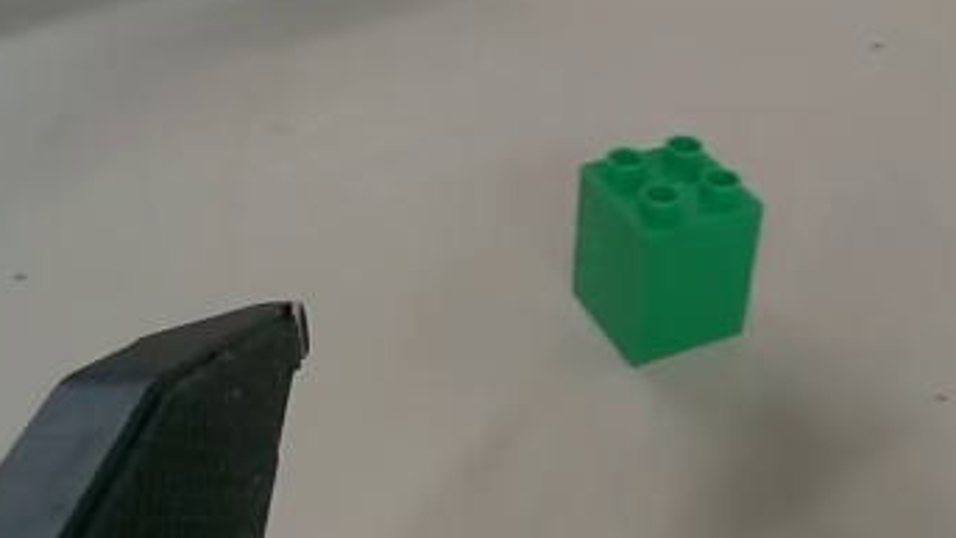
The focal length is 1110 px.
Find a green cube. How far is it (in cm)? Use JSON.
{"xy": [667, 218], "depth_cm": 23.9}
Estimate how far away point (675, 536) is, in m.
0.216
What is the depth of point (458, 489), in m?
0.221
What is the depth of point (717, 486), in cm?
22.7
